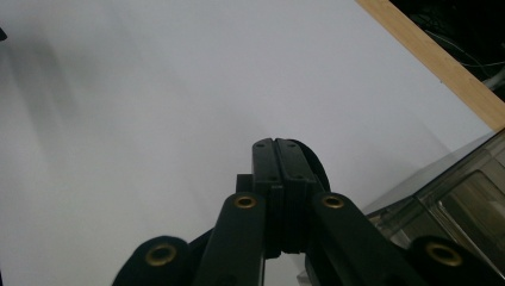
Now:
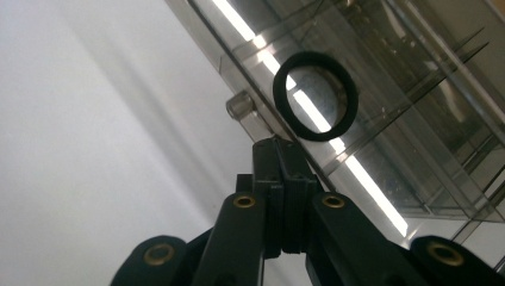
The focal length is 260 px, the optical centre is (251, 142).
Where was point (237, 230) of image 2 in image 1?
on the gripper
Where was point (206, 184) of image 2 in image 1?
out of view
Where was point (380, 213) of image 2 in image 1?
out of view
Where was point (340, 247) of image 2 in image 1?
on the gripper
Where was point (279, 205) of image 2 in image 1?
on the gripper
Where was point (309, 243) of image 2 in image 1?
on the gripper
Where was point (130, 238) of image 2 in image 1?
out of view
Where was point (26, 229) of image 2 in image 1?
out of view
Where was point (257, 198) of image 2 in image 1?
on the gripper
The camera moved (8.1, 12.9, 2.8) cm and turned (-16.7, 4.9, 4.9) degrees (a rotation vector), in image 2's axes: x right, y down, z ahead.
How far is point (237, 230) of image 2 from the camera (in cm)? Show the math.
In image 1: it moves with the camera, so can't triangulate
Depth ≈ 6.1 cm
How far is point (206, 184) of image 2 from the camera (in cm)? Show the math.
In image 1: out of view, so can't triangulate
Depth ≈ 18.4 cm
